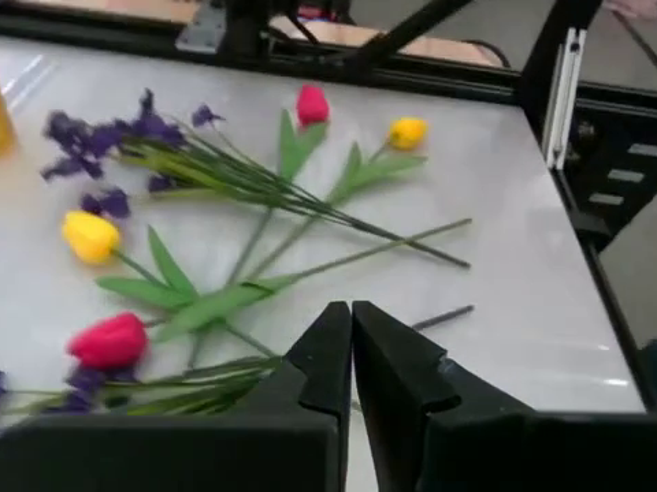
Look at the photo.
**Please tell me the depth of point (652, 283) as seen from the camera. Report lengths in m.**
Point (652, 283) is at a depth of 1.581 m.

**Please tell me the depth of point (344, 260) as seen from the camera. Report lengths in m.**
Point (344, 260) is at a depth of 0.360 m.

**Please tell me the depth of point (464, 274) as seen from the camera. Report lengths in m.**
Point (464, 274) is at a depth of 0.375 m.

